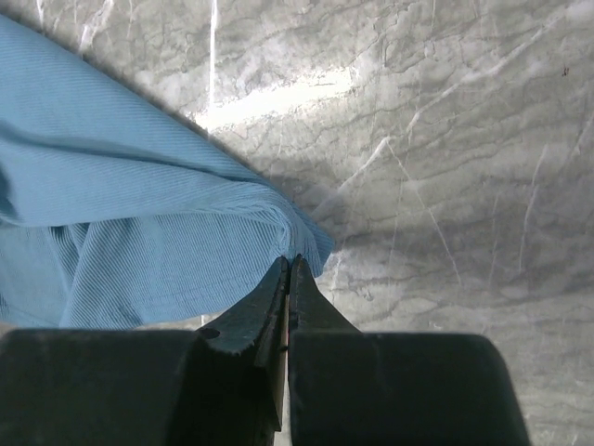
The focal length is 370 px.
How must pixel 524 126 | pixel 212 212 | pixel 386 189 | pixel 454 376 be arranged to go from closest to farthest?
pixel 454 376 < pixel 524 126 < pixel 386 189 < pixel 212 212

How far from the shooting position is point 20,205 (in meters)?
0.222

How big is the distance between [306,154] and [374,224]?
4.3 cm

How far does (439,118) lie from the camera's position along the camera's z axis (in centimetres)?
13.9

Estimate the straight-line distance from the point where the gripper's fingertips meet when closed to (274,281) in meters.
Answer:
0.036

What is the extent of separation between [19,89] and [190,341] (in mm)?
230

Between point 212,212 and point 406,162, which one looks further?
point 212,212

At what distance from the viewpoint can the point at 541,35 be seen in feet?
0.394

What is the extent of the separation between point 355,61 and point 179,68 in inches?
3.33

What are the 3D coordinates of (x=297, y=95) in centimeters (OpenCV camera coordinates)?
(-0.3, -5.4, 15.5)

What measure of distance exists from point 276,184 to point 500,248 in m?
0.100

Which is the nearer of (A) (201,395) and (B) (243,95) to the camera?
(A) (201,395)

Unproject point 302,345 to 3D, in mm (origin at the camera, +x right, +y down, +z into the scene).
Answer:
(0, 11, 33)

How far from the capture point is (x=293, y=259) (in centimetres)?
14.2

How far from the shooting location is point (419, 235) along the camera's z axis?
15.5cm

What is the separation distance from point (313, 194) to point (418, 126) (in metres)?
0.053

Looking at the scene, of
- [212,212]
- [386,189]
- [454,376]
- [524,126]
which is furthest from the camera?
[212,212]

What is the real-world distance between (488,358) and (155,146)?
0.181m

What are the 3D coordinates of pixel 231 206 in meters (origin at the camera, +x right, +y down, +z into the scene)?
(-0.034, -0.007, 0.171)

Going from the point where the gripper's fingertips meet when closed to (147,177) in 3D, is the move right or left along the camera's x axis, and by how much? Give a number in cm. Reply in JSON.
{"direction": "left", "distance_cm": 7.4}

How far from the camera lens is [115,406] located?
30mm

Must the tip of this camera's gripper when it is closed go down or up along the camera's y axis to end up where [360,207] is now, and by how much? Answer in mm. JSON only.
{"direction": "up", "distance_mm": 25}

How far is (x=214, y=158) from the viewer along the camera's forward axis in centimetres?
17.2

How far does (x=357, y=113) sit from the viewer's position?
0.149 metres

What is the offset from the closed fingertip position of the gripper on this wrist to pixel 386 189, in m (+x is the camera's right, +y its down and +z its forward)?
(0.040, -0.032, 0.005)

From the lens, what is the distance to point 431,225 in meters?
0.152

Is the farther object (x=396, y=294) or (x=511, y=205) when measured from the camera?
(x=396, y=294)
